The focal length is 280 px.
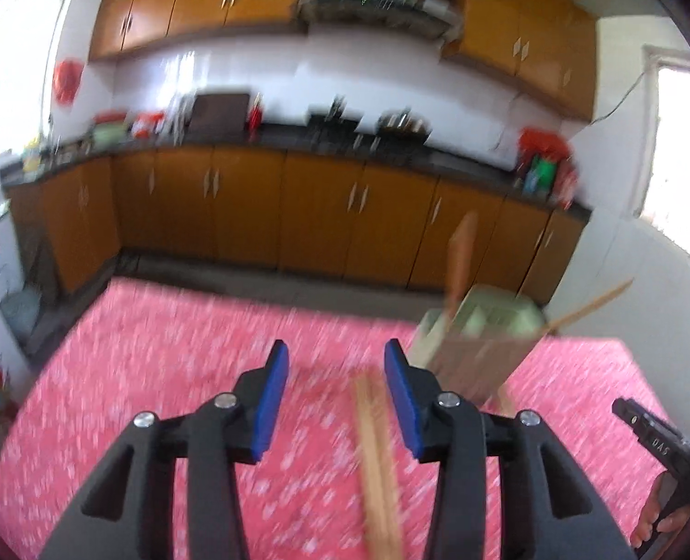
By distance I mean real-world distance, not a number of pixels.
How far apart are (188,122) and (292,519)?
2.15 meters

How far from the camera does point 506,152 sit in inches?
66.13

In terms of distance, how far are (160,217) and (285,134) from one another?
895mm

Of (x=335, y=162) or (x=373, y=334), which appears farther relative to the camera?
(x=335, y=162)

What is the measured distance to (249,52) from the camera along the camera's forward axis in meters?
1.34

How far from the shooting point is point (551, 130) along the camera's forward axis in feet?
5.07

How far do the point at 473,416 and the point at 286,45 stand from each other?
2056 mm

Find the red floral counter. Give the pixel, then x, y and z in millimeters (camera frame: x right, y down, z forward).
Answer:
(155, 393), at (-221, 134, 256)

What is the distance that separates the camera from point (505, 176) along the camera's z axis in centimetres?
175.6

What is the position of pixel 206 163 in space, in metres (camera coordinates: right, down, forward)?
(-0.702, -0.599, 1.228)

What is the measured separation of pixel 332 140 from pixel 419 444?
5.022ft

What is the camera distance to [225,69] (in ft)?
4.56

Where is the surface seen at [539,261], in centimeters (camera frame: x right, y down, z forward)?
(126.3, -11.7, 151.5)

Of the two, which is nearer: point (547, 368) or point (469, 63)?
point (547, 368)

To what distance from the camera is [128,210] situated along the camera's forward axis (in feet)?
4.39

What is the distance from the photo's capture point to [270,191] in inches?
52.24

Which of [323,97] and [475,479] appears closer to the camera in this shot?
[475,479]

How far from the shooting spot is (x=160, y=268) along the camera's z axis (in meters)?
1.49
